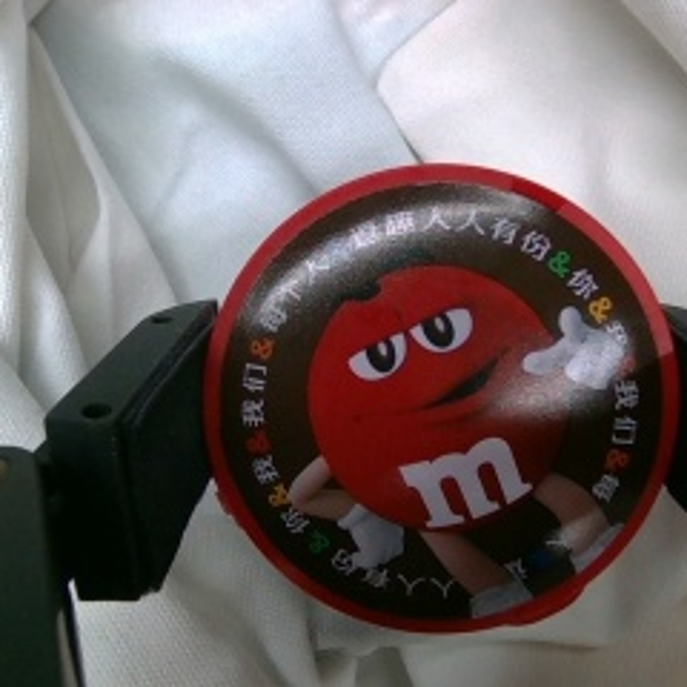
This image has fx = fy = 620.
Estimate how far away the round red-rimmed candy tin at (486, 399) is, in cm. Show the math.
Physical span: about 5.6 cm
Edges: (207, 399), (676, 399)
Span in the image = 676 - 207 = 469 px
Depth = focal length * physical span / span in the image = 620 * 5.6 / 469 = 7.4 cm
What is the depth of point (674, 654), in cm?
14.0
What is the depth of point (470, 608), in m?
0.076
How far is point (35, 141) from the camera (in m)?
0.146
